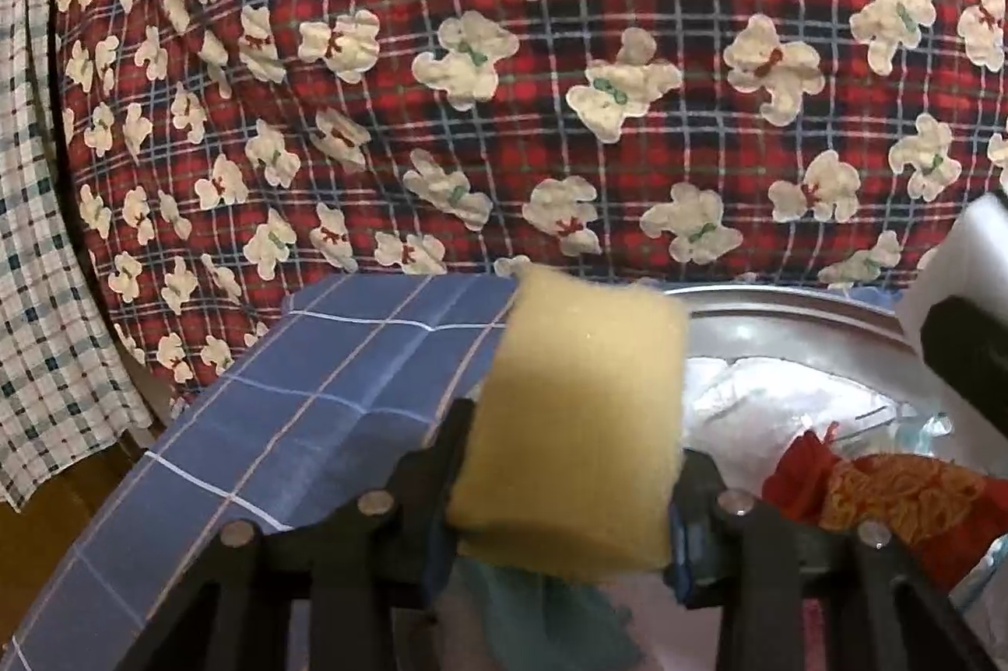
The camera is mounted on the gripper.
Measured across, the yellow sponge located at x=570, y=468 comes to 4.1 cm.
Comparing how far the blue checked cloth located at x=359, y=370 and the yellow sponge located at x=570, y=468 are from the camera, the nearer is the yellow sponge.
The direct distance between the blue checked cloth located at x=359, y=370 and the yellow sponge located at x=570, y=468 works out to 25.6 cm.
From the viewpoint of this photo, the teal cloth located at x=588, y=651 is 10.1 cm away.
